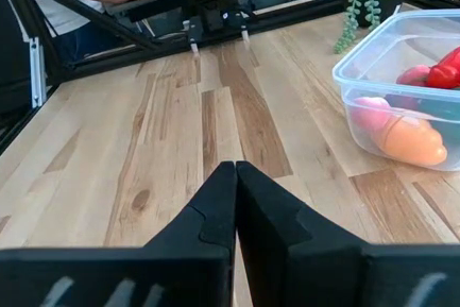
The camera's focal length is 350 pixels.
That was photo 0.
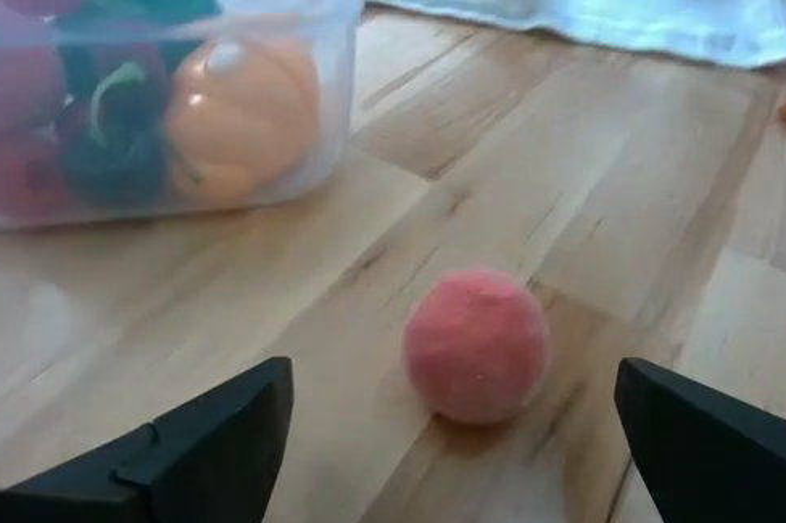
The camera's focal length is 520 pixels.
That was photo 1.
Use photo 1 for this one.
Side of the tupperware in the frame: left.
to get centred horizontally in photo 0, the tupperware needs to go left.
